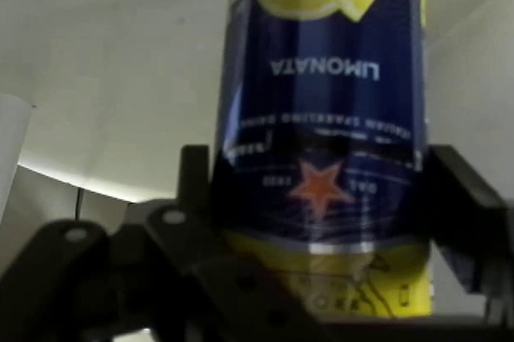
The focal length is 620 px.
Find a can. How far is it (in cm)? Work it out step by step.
Position in the image: (327, 34)
Opposite edges: (220, 89), (423, 85)
Size in the image = √((423 − 220)² + (89 − 85)²) = 203 px
Physical size ≈ 5.1 cm
Distance = focal length × physical size / size in the image = 620 × 5.1 / 203 = 15.6 cm
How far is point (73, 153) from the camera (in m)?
0.522
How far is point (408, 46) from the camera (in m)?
0.155
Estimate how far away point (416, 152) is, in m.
0.147
